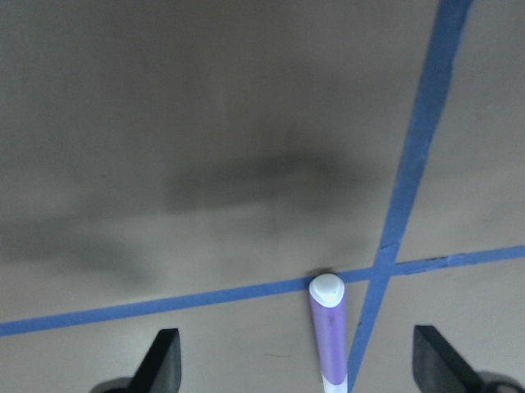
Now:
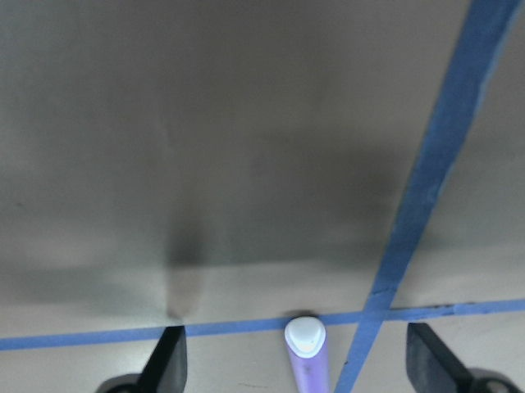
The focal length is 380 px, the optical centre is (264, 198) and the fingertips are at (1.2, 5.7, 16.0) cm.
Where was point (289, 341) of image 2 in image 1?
[314, 295]
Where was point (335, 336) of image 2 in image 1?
[350, 295]
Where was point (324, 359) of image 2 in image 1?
[343, 313]
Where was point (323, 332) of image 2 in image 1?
[342, 285]
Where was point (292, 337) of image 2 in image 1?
[316, 291]
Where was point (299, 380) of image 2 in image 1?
[323, 335]
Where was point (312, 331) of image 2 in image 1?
[333, 284]
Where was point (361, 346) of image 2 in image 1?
[372, 305]
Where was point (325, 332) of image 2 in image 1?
[343, 285]
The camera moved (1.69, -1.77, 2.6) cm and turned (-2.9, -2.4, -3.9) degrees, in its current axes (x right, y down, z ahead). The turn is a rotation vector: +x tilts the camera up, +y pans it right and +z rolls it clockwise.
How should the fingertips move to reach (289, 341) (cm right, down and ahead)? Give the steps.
In image 1: (314, 295)
Lens distortion: small
Corrected for the turn = (314, 295) rotated by (2.9, 2.4, 3.9) degrees = (324, 279)
Parallax in y = 279 - 341 = -62 px
Pixels from centre = 279 - 198 = 81 px
Depth = (focal length × move down - pixels from centre × move ahead) / parallax = (380 × (-1.77) - 81 × 2.6) / (-62) = (-672.6 - 210.6) / (-62) = -883.2 / (-62) = 14.2 cm
Right of the camera = (x - centre x) × depth / focal length = (289 - 264) × 14.2 / 380 = 0.9 cm
Down from the camera = (y - centre y) × depth / focal length = (341 - 198) × 14.2 / 380 = 5.3 cm
Offset = (right, down, depth) - fingertips = (0.9, 5.3, 14.2) - (1.2, 5.7, 16.0) = (-0.3, -0.4, -1.8) cm
Between the fingers? yes
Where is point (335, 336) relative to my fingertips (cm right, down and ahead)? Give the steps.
In image 1: (350, 295)
Lens distortion: small
Corrected for the turn = (350, 295) rotated by (2.9, 2.4, 3.9) degrees = (360, 282)
Parallax in y = 282 - 336 = -54 px
Pixels from centre = 282 - 198 = 84 px
Depth = (focal length × move down - pixels from centre × move ahead) / parallax = (380 × (-1.77) - 84 × 2.6) / (-54) = (-672.6 - 218.4) / (-54) = -891 / (-54) = 16.5 cm
Right of the camera = (x - centre x) × depth / focal length = (335 - 264) × 16.5 / 380 = 3.1 cm
Down from the camera = (y - centre y) × depth / focal length = (336 - 198) × 16.5 / 380 = 6.0 cm
Offset = (right, down, depth) - fingertips = (3.1, 6.0, 16.5) - (1.2, 5.7, 16.0) = (1.9, 0.3, 0.5) cm
Between the fingers? yes
